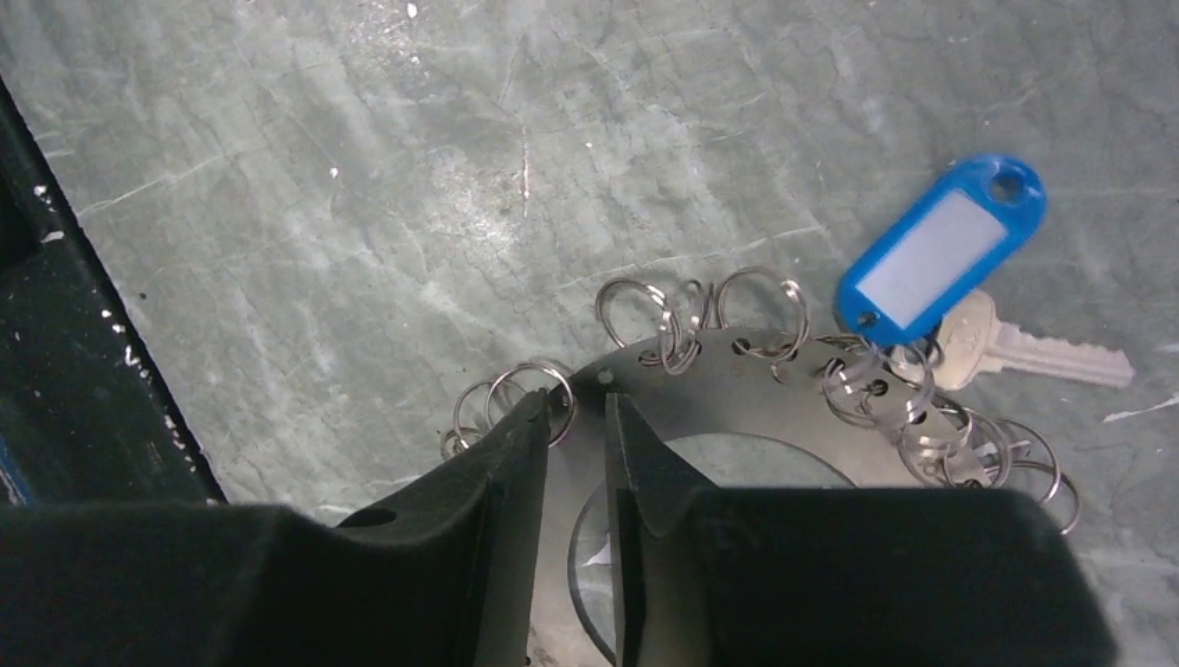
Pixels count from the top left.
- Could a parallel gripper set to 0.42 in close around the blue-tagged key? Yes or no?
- no
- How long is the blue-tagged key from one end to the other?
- 2 in
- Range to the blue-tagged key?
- 5 in
